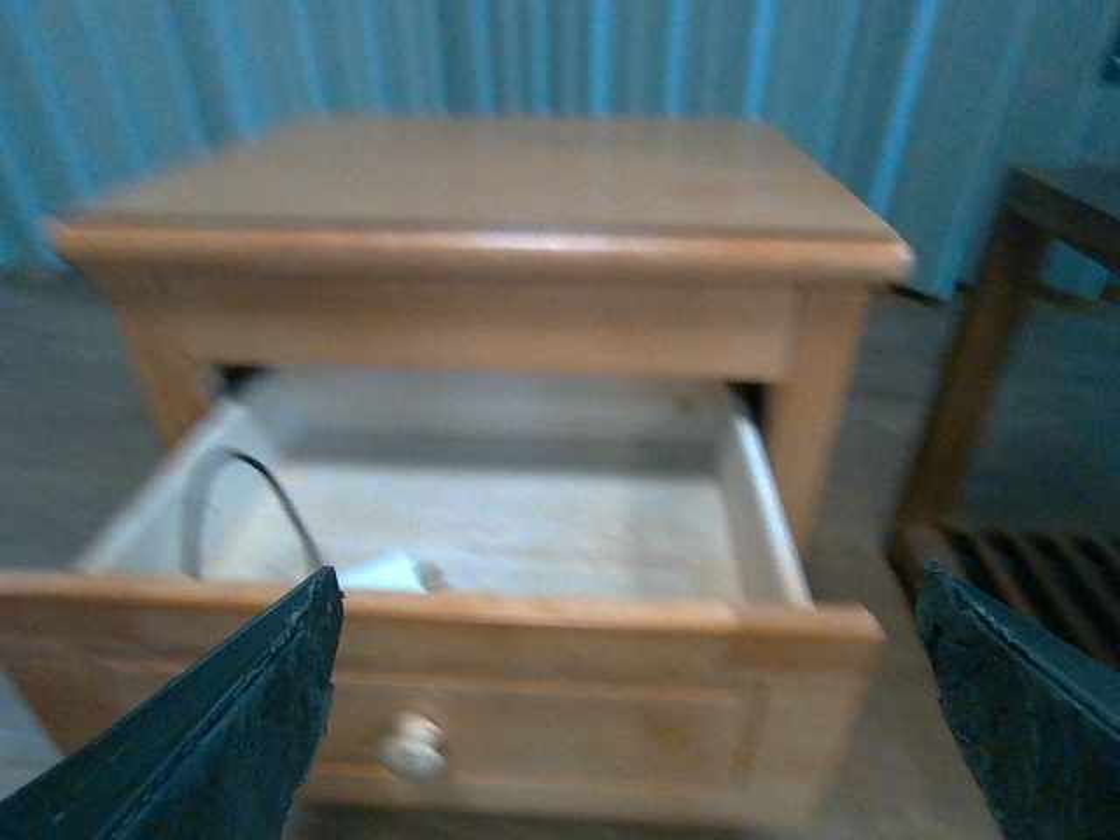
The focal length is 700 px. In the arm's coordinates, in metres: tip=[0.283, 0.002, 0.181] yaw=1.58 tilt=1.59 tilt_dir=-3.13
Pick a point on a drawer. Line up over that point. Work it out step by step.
Drawer: pixel (527, 508)
Where the gripper would land: below the image
Gap right in the image ≈ -0.037 m
Gap up in the image ≈ 0.317 m
Image right, in the arm's axes = (cos(yaw), sin(yaw)) = (cos(1.58), sin(1.58)) = (-0.009, 1.000)
Image up, in the arm's axes = (-sin(yaw), cos(yaw)) = (-1.000, -0.009)
Move = gap right * image right + gap up * image up = -0.037 * (-0.009, 1.000) + 0.317 * (-1.000, -0.009) = (-0.317, -0.040) m
Target = tip + move = (0.283, 0.002) + (-0.317, -0.040) = (-0.034, -0.038) m
Length of the move = sqrt((-0.317)^2 + (-0.040)^2) = 0.320 m
Lined up already (within 0.02 m)? 0.320 >= 0.02, so no
